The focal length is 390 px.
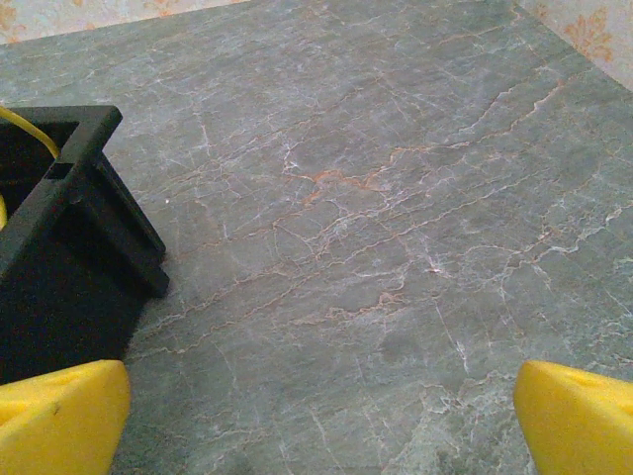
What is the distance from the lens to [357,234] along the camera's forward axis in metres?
0.194

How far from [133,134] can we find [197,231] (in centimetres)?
10.6

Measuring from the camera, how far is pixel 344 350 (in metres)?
0.158

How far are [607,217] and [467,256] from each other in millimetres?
75

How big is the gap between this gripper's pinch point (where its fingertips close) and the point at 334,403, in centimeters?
6.0

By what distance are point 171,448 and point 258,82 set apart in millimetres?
239

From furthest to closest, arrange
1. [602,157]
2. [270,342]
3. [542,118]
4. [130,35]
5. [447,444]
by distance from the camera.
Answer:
[130,35] → [542,118] → [602,157] → [270,342] → [447,444]

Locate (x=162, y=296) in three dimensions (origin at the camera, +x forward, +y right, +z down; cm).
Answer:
(17.7, -7.3, 2.9)

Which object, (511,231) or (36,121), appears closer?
(36,121)

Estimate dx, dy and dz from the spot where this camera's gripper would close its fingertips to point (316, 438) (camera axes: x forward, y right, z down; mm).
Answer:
(46, -2, 39)

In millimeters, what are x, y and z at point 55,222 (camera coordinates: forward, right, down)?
(115, -79, -4)

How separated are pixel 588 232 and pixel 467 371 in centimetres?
9.6

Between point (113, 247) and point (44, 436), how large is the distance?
84mm

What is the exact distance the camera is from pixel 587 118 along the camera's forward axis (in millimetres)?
233

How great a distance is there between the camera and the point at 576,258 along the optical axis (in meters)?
0.175

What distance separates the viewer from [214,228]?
0.203m

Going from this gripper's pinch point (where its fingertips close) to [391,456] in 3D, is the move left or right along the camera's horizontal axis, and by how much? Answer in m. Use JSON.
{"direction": "right", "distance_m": 0.024}

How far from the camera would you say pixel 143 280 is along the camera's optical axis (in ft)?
0.536

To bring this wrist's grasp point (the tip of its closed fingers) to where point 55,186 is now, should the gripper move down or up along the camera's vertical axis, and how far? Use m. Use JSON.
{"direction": "up", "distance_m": 0.049}

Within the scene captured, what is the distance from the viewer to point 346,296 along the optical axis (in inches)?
6.81

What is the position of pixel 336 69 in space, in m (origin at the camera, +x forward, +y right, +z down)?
(0.287, 0.012, -0.122)

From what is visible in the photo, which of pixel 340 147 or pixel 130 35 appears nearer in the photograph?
pixel 340 147

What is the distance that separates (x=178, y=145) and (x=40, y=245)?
152mm

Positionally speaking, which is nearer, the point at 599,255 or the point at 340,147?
the point at 599,255

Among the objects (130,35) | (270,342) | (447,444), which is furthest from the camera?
(130,35)

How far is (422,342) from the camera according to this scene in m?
0.157

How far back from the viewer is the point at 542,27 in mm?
304
